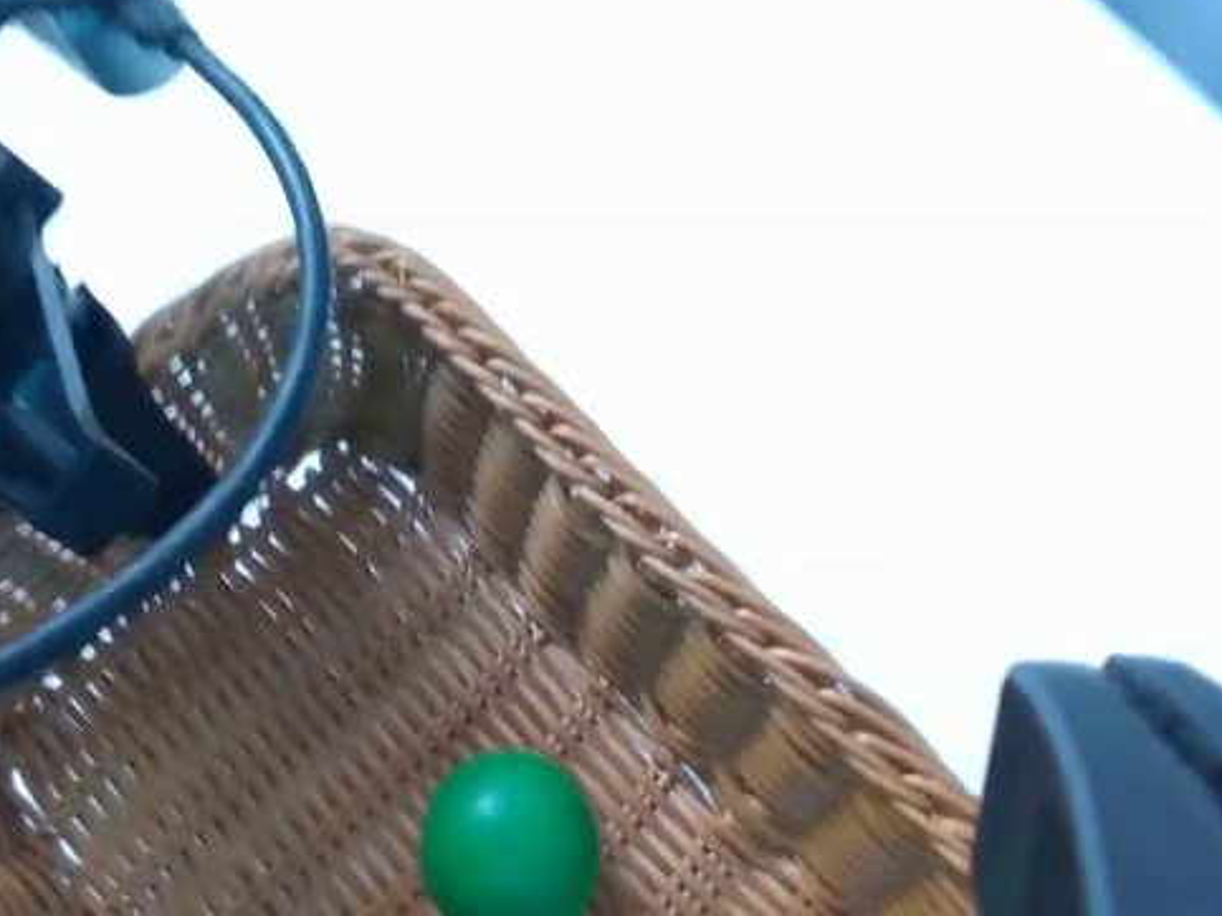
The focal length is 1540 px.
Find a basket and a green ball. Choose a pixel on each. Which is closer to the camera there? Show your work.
Basket: at (459, 580), depth ≈ 44.8 cm
Green ball: at (509, 826), depth ≈ 39.0 cm
Depths: 39.0 < 44.8
Answer: green ball
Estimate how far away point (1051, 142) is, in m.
0.555
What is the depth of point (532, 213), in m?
0.536
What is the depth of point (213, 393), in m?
0.419
